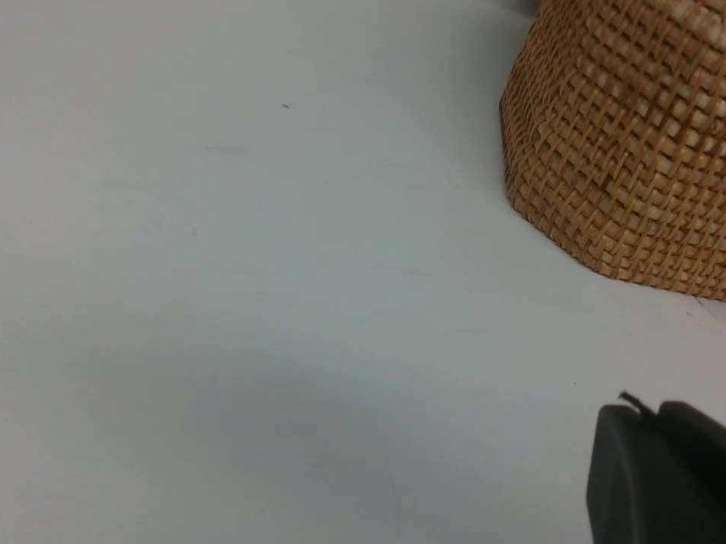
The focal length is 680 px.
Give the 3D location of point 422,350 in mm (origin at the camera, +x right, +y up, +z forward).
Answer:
(22, -29, 253)

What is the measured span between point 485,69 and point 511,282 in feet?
0.595

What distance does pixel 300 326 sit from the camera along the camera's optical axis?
0.247 meters

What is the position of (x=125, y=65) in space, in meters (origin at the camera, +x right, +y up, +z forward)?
(-0.113, 0.099, 0.333)

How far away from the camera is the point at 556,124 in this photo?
0.296 meters

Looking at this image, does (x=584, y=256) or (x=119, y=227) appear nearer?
(x=119, y=227)

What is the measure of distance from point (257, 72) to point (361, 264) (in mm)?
138

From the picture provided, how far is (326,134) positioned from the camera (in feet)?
1.092

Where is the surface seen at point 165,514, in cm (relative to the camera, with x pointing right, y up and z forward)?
(-5.4, -6.7, 19.0)

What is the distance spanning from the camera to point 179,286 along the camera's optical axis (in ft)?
0.810

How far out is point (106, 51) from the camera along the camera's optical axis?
337 millimetres

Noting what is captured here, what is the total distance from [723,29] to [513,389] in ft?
0.474

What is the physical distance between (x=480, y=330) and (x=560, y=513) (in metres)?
0.075

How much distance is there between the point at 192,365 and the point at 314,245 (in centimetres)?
7.6

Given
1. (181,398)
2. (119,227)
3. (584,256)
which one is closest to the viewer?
(181,398)

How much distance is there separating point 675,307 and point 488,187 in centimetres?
10.3

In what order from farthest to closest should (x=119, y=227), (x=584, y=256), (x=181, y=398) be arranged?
1. (x=584, y=256)
2. (x=119, y=227)
3. (x=181, y=398)

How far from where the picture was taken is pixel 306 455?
0.213 metres

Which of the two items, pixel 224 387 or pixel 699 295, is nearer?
pixel 224 387

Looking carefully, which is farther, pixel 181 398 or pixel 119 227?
pixel 119 227

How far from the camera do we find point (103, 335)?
0.225 metres

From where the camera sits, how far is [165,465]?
200 millimetres

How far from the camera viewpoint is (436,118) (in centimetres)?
36.7
